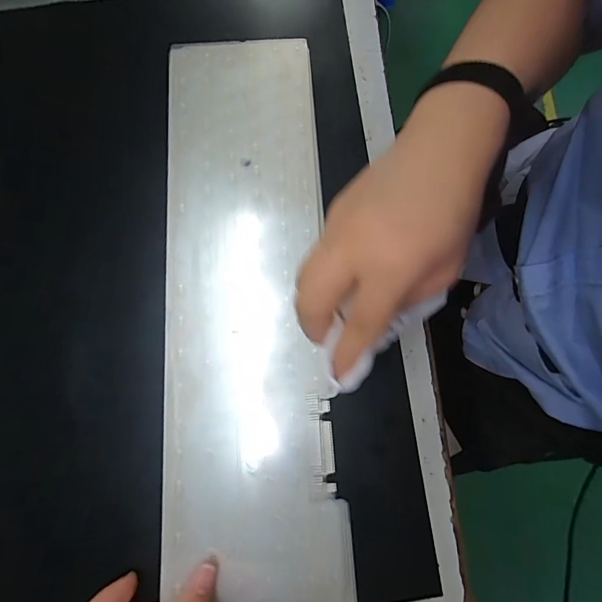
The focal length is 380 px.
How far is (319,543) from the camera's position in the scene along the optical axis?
0.27 metres

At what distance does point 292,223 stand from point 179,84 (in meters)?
0.15

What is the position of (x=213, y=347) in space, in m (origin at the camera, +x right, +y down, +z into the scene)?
(-0.060, 0.029, 0.280)

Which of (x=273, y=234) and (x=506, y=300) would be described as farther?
(x=506, y=300)

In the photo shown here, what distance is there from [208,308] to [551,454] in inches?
18.07

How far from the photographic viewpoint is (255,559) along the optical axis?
0.878ft

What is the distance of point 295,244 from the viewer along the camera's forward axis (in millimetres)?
280

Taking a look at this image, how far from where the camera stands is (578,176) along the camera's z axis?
0.923ft

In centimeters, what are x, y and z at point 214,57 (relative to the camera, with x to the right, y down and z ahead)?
(-7.0, -20.1, 30.1)

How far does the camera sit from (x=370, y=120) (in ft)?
0.96

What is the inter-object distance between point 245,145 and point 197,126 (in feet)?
0.14

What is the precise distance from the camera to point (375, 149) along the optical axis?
28.7 centimetres

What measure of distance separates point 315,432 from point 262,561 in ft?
0.27

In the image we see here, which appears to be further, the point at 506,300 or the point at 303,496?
the point at 506,300

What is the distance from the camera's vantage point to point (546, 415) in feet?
1.43

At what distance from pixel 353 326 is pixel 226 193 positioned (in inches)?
6.09

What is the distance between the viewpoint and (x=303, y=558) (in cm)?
26.7

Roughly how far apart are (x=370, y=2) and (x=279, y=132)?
150 mm

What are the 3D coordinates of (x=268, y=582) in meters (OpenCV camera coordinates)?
(-0.018, 0.174, 0.266)

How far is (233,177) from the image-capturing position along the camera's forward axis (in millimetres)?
292

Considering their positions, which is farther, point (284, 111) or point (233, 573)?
point (284, 111)
